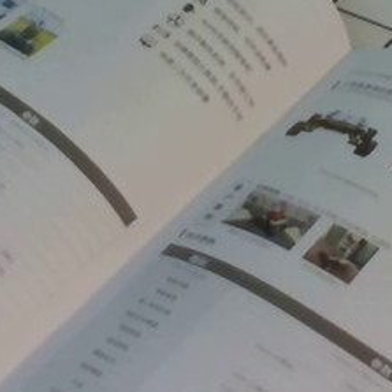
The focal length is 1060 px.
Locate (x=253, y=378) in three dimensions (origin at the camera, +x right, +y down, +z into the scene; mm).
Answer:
(22, 71, 417)

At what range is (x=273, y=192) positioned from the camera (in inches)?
19.31

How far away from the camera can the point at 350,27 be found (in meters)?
0.611

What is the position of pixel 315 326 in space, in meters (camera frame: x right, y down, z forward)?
(0.048, 0.052, 0.434)

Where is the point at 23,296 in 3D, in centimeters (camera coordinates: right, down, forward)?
(-7.1, 4.1, 44.7)

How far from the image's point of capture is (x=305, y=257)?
458 mm

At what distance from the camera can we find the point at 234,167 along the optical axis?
51.5 centimetres

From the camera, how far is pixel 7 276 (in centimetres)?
44.6

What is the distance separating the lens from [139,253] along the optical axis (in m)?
0.479

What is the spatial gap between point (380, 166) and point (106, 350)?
15.7 centimetres

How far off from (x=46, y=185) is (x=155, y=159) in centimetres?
5.5

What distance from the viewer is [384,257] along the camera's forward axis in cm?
45.8

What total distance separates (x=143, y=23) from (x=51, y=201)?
11.0cm

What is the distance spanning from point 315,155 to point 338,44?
0.094m

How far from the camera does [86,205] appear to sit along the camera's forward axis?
0.472m

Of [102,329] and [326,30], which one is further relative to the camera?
[326,30]

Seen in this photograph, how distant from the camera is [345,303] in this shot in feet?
1.449

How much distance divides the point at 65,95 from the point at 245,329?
0.464 feet

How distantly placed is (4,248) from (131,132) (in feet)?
0.274
